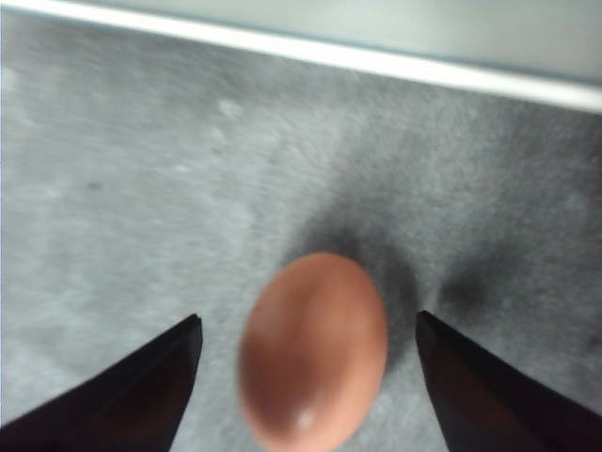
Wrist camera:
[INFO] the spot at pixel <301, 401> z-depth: 0.109 m
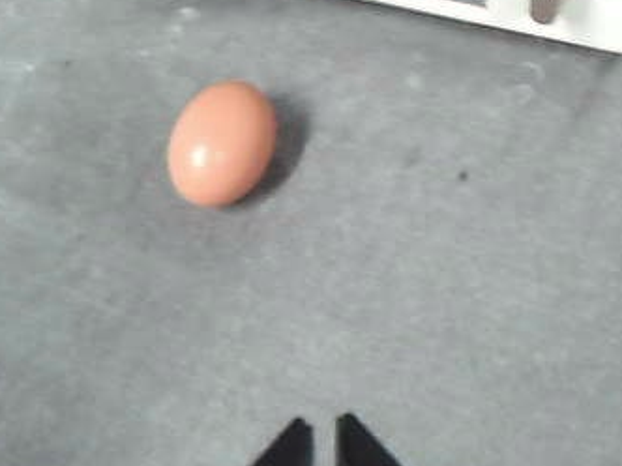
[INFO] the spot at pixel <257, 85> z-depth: 0.405 m
